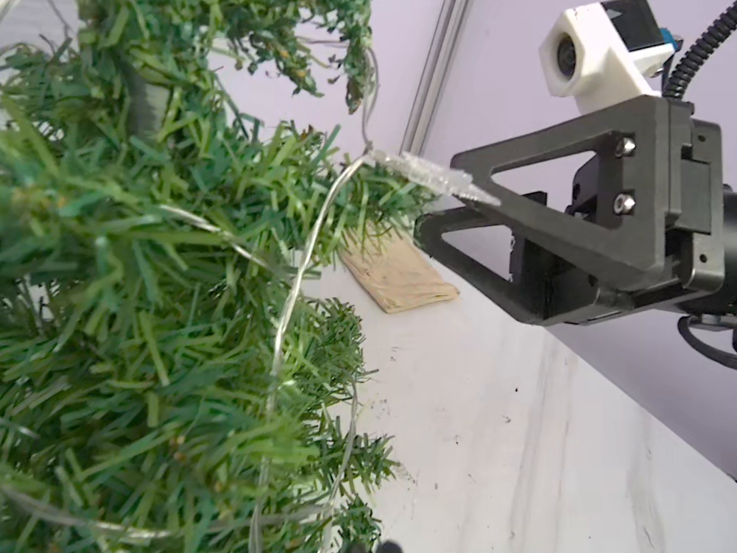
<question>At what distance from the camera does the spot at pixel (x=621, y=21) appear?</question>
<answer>Depth: 234 mm.</answer>
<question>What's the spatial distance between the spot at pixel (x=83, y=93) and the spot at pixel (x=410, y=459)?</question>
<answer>Looks like 429 mm.</answer>
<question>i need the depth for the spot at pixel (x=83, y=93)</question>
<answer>Its depth is about 136 mm.</answer>
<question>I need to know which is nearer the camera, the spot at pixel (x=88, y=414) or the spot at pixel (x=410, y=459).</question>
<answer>The spot at pixel (x=88, y=414) sits closer.</answer>
